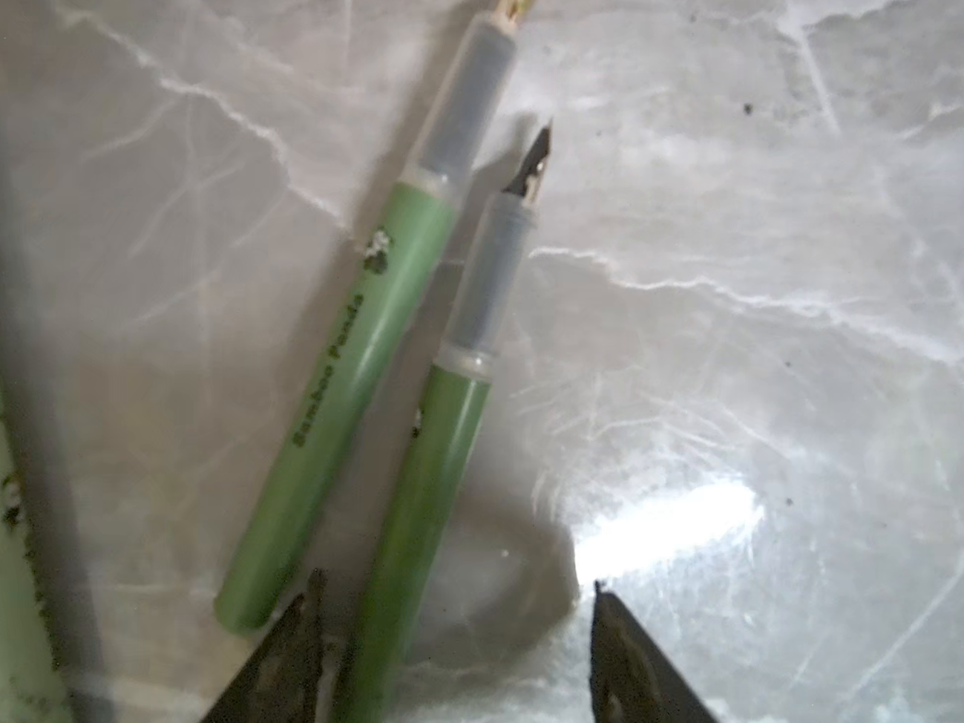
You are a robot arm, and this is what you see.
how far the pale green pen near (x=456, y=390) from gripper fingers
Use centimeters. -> 4.3cm
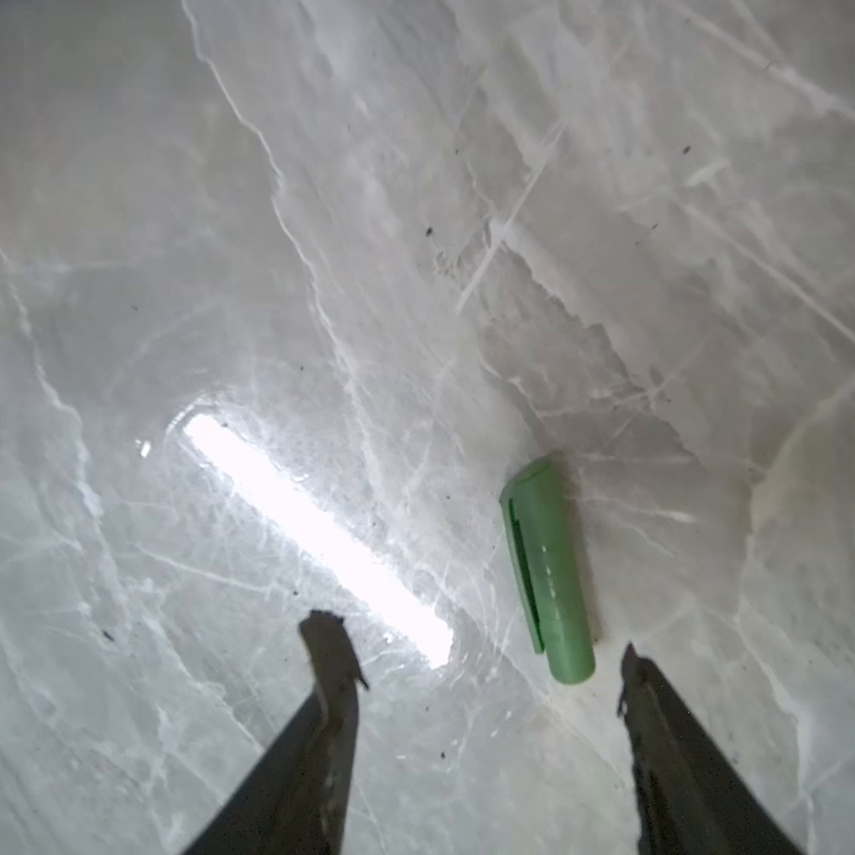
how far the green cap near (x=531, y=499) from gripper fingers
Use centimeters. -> 5.2cm
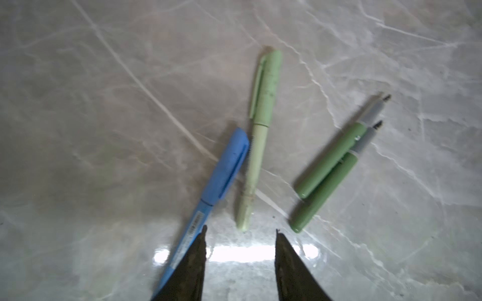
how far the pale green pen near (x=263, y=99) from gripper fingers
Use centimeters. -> 9.8cm
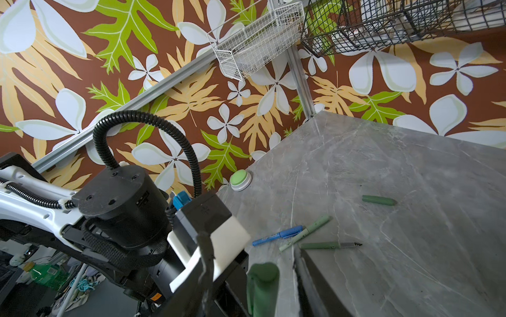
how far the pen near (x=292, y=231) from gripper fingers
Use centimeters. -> 37.9cm
